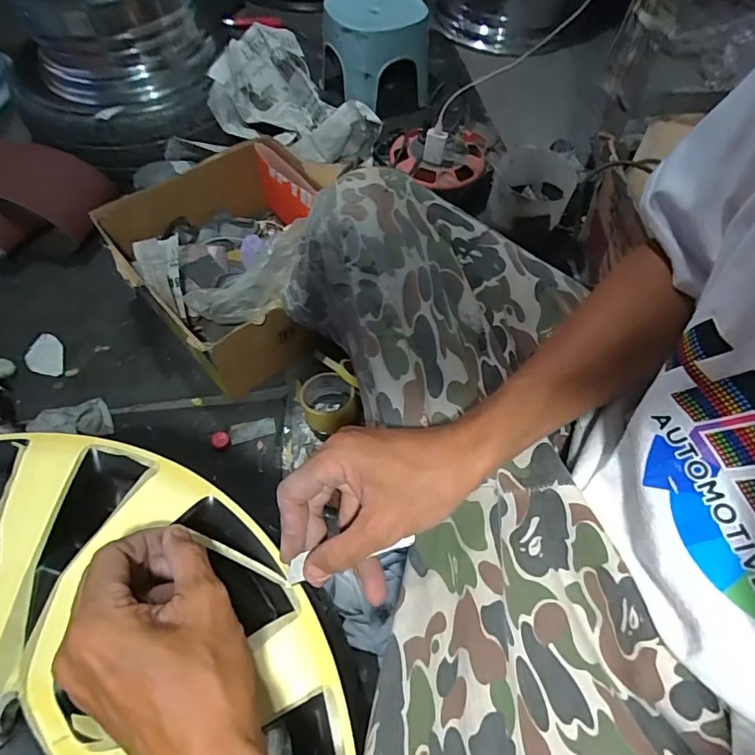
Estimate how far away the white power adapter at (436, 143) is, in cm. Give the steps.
Edge pixels: (439, 126), (430, 164)
Real size ~ 8.0 cm
Apparent size = sqrt((439 - 430)**2 + (164 - 126)**2) = 39 px
Focal length ~ 460 px
Depth = focal length * real size / apparent size = 460 * 8.0 / 39 = 94.4 cm
